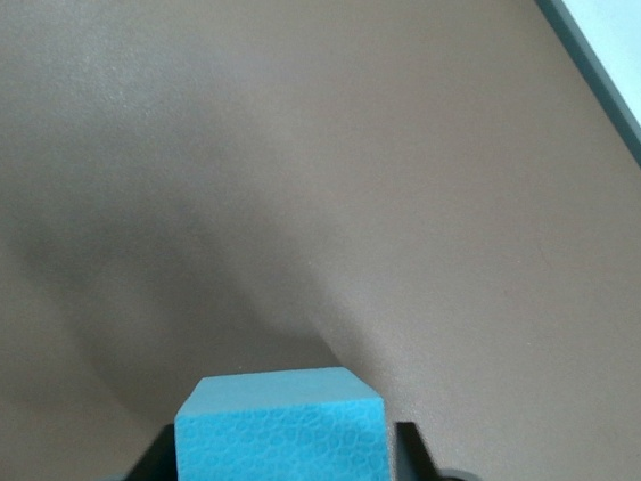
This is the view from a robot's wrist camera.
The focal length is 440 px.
**Question:** The cyan-blue block located at <282, 462> within 8 centimeters of the fingers' ends?
**Answer:** yes

